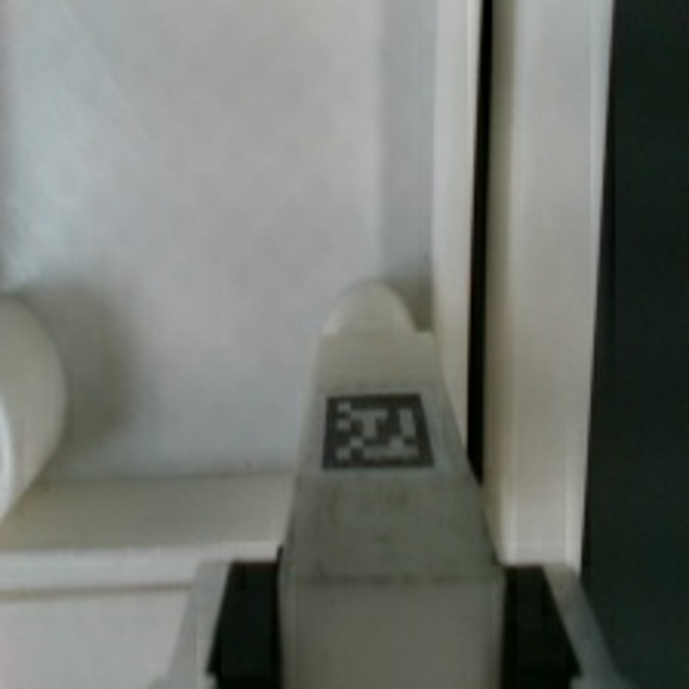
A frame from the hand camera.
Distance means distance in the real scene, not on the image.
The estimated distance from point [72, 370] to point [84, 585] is 3.9 cm.
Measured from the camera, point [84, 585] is 13.8 cm away.
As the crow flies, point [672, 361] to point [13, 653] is 20.6 cm.
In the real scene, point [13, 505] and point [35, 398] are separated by 1.8 cm, point to point.
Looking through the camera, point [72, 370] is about 15.4 cm away.
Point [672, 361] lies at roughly 15.5 cm from the camera.
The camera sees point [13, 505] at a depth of 13.8 cm.
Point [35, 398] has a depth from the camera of 13.9 cm.
